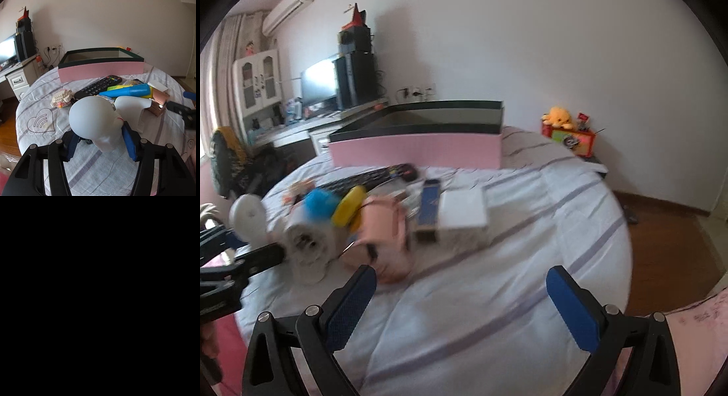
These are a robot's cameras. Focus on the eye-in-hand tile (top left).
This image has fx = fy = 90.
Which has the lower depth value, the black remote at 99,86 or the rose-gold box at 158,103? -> the rose-gold box
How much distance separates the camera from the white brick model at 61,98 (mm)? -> 174 mm
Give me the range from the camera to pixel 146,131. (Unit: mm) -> 129 mm
